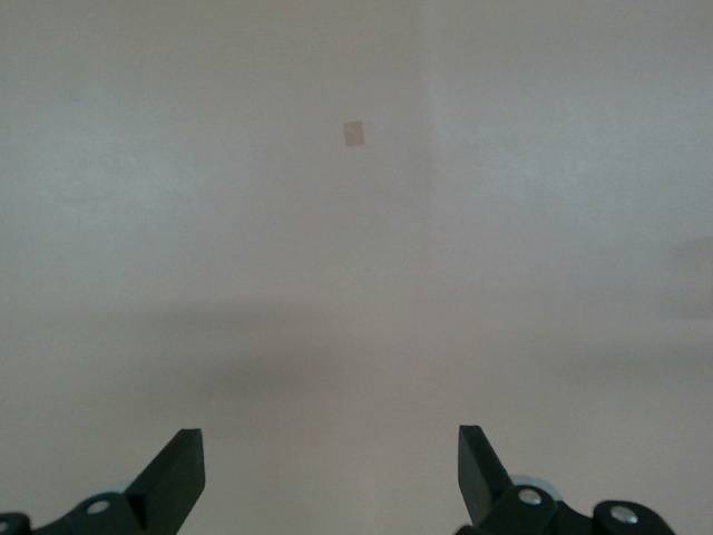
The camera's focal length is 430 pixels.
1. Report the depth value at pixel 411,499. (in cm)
59.0 cm
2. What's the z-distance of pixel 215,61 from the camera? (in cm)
54.0 cm
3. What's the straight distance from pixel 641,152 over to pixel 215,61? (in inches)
21.2 in
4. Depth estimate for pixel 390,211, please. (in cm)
54.9 cm
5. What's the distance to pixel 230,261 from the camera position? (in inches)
22.4 in
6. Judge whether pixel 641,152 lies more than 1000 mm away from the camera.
nope
